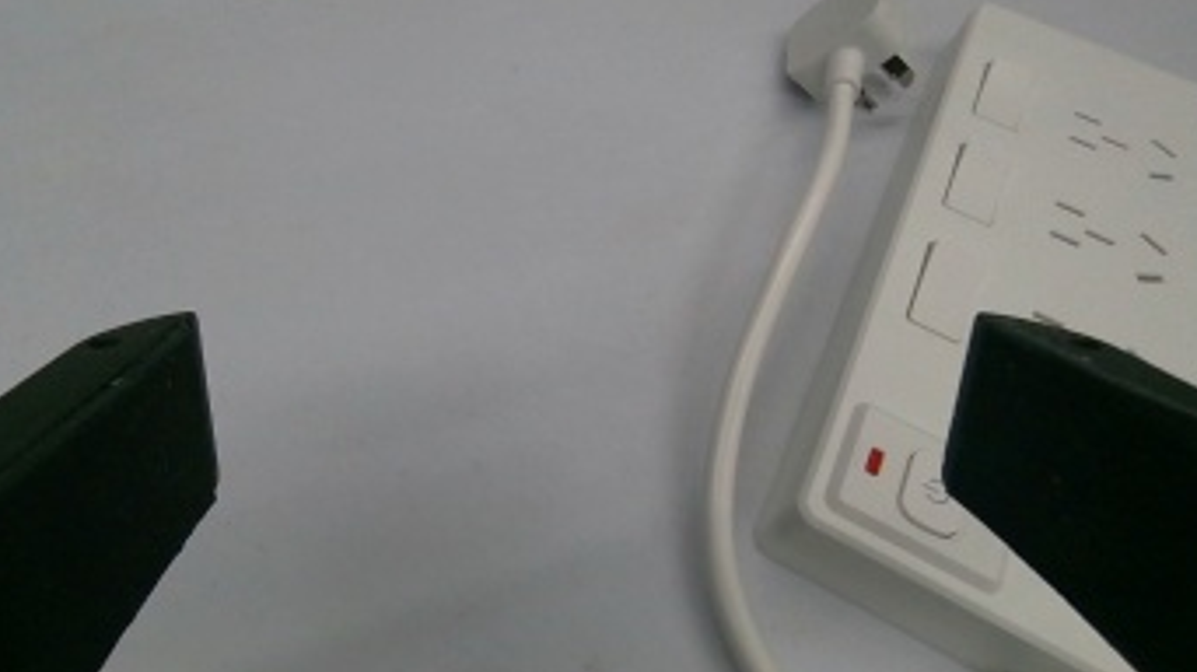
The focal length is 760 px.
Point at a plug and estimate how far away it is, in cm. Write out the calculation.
Pixel: (845, 26)
Opposite edges: (820, 1), (884, 97)
Size in the image = √((884 - 820)² + (97 - 1)²) = 115 px
Physical size ≈ 3.9 cm
Depth = focal length × physical size / size in the image = 760 × 3.9 / 115 = 25.8 cm
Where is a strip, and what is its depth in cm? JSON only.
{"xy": [1048, 229], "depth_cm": 20.7}
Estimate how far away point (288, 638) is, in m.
0.159
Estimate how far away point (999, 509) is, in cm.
8.7
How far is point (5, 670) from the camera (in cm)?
5.8
